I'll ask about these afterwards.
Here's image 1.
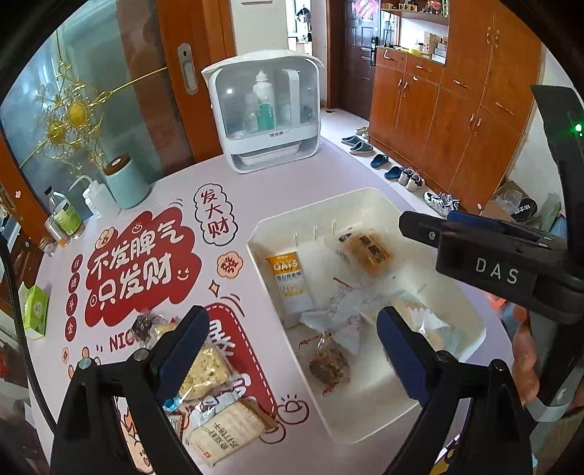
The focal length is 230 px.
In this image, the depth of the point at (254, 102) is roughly 43.8 cm.
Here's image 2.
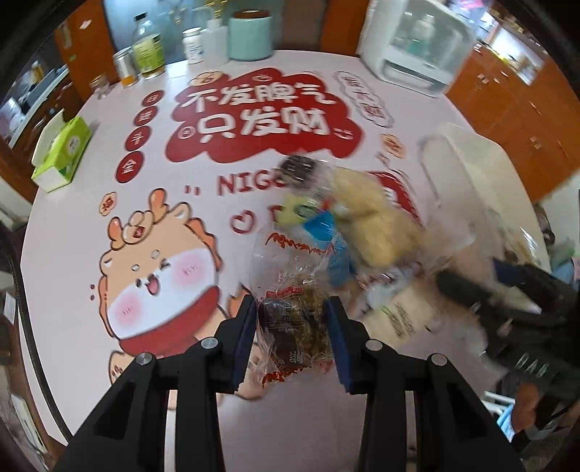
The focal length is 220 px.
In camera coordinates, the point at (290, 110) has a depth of 33.0 cm.
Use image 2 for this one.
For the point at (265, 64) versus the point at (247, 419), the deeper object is the point at (265, 64).
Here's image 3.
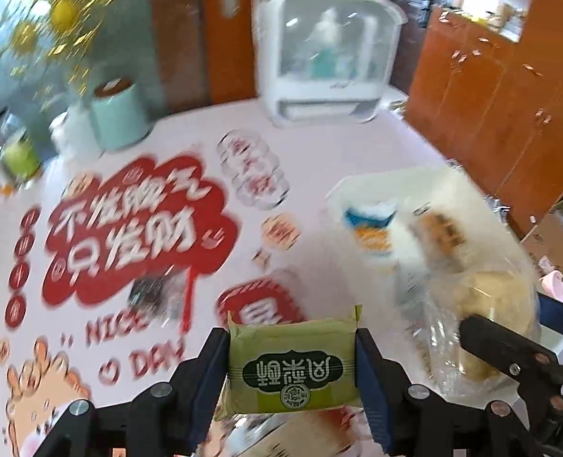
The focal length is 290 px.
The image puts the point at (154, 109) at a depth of 62.9 cm.
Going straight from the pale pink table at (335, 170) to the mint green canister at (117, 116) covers 42.6 cm.
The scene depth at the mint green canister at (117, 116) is 46.7 cm.
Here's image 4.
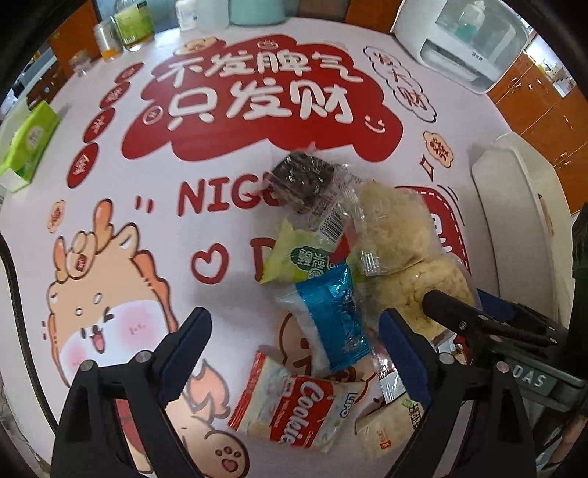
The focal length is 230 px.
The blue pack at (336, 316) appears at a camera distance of 13.0 cm.
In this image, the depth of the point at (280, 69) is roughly 22.3 cm.
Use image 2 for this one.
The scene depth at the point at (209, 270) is 23.0 cm.
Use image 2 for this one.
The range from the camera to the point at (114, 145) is 27.8 cm.
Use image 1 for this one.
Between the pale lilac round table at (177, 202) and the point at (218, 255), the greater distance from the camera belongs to the pale lilac round table at (177, 202).
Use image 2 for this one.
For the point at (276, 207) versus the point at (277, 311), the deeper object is the point at (276, 207).
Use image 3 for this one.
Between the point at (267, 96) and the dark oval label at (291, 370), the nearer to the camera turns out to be the dark oval label at (291, 370).
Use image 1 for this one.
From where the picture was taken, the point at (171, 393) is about 6.6 cm away.
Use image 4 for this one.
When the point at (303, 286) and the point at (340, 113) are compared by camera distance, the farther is the point at (340, 113).
